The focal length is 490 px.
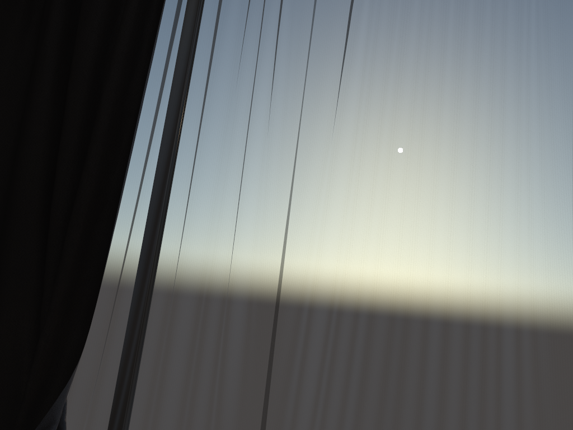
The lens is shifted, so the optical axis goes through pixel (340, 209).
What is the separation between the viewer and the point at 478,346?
176cm

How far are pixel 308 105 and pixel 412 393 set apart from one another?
124cm

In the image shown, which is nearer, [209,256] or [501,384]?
[501,384]

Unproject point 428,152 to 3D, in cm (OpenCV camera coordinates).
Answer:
(36, -23, 198)

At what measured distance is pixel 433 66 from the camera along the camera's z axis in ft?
6.76

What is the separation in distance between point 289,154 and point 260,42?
1.78 feet

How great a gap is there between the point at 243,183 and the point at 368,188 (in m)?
0.53

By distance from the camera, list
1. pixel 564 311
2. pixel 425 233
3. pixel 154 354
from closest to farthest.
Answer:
pixel 564 311 → pixel 425 233 → pixel 154 354

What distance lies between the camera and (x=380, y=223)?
6.26 feet

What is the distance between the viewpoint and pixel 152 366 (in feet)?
6.77

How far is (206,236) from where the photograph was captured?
2.14m

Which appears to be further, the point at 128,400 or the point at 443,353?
the point at 128,400

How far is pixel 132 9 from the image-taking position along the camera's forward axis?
7.22 feet

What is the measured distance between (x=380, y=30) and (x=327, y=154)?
1.93 feet

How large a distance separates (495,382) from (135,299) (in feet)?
4.94

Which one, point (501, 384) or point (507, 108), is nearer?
point (501, 384)

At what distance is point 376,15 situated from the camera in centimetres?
215

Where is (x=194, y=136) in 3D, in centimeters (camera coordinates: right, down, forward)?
(-68, -34, 228)

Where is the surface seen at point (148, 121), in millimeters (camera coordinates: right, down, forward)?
(-917, -423, 2345)

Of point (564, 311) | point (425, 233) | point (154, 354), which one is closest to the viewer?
point (564, 311)

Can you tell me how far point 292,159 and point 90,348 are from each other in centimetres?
119

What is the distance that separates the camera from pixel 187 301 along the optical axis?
206cm

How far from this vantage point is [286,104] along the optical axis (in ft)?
7.17
